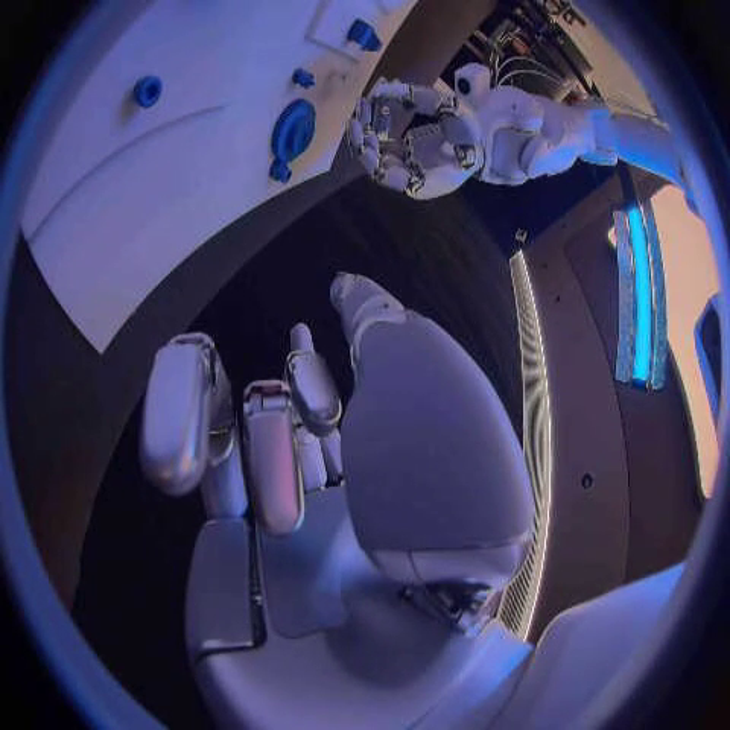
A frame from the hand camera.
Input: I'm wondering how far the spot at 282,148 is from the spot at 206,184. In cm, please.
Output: 8.6 centimeters
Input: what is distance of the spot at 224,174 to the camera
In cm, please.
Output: 12.7 centimeters
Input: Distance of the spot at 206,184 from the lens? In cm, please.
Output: 11.7 centimeters
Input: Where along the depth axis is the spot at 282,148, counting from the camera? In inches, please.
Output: 6.2 inches
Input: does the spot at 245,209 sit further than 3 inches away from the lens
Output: yes
